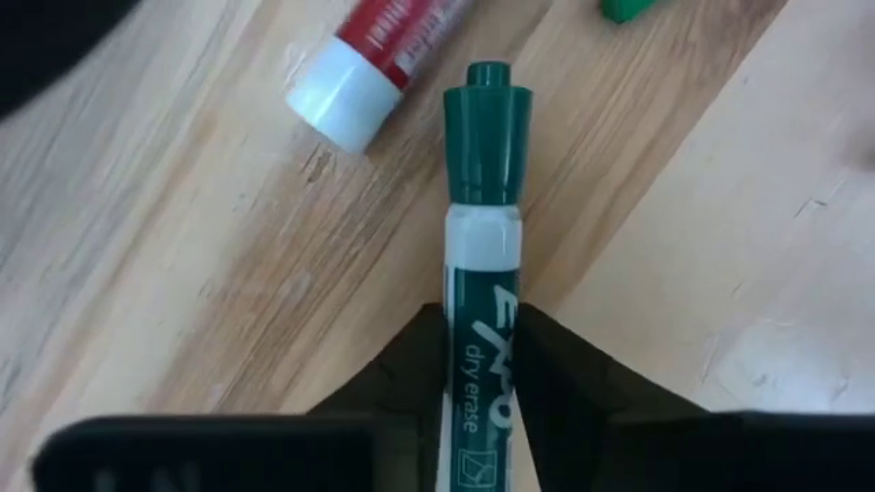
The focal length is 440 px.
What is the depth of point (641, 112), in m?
0.096
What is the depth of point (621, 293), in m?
0.105
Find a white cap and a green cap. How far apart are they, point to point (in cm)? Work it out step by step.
White cap: pixel (371, 69), depth: about 8.4 cm
Green cap: pixel (486, 130), depth: about 8.1 cm
Gap in the image plane: about 2.5 cm
Depth gap = 8.4 - 8.1 = 0.3 cm
Straight-line distance = sqrt(gap in the image plane^2 + depth gap^2) = sqrt(2.5^2 + 0.3^2) = 2.5 cm
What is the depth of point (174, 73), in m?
0.093
